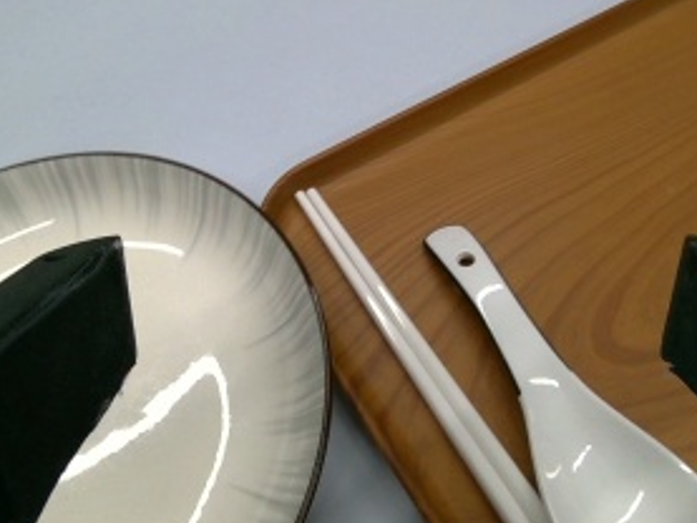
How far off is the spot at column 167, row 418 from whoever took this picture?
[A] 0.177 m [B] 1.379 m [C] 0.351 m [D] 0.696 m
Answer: [A]
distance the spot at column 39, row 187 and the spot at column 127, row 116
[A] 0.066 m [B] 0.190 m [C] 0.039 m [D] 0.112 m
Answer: [A]
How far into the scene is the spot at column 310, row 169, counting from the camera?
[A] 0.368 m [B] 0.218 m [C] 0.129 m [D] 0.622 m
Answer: [B]
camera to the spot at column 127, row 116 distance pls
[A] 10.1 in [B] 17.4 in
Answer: [A]
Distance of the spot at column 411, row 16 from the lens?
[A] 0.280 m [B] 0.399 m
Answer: [A]
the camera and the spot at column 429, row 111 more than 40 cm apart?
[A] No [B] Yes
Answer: [A]
